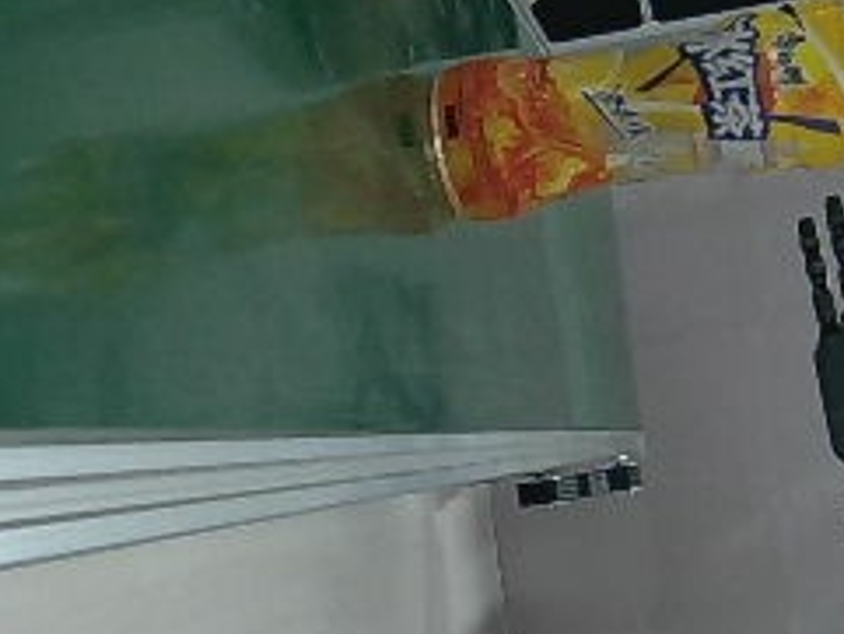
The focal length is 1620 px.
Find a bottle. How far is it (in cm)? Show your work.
Location: (814, 78)
Opposite edges: (701, 30), (727, 164)
Span in pixels = sqrt((727 - 701)^2 + (164 - 30)^2) = 136 px
True span ≈ 5.5 cm
Depth = focal length * true span / span in pixels = 1620 * 5.5 / 136 = 65.5 cm
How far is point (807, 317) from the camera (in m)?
1.691
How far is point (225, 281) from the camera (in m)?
0.360
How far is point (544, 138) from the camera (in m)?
0.659
